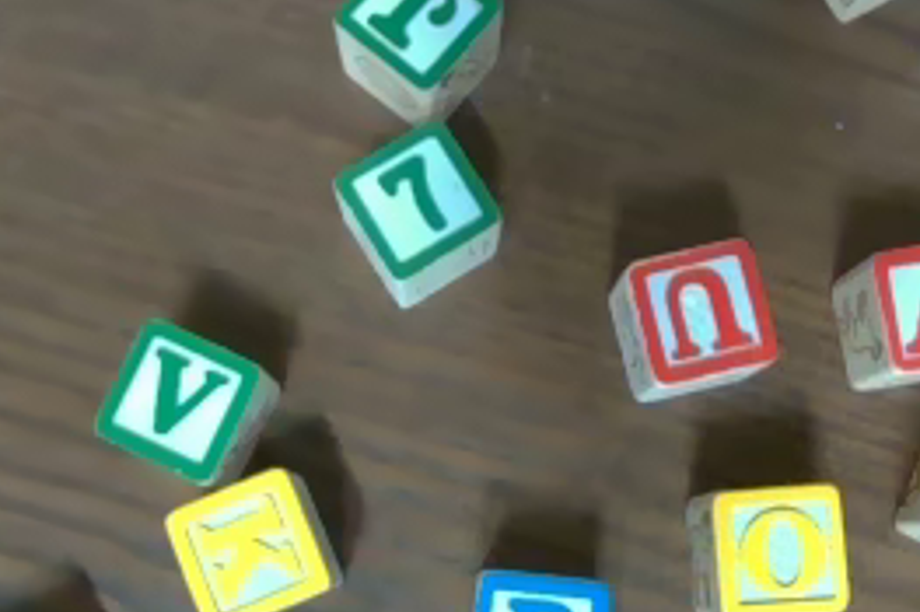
* **the yellow cube at (257, 557) real width:** 3.2 cm
* **camera depth of the yellow cube at (257, 557):** 25.7 cm
* **distance camera to the green-topped cube at (421, 208):** 26.4 cm
* **3D distance between the green-topped cube at (421, 208) and the yellow cube at (257, 557):** 8.9 cm
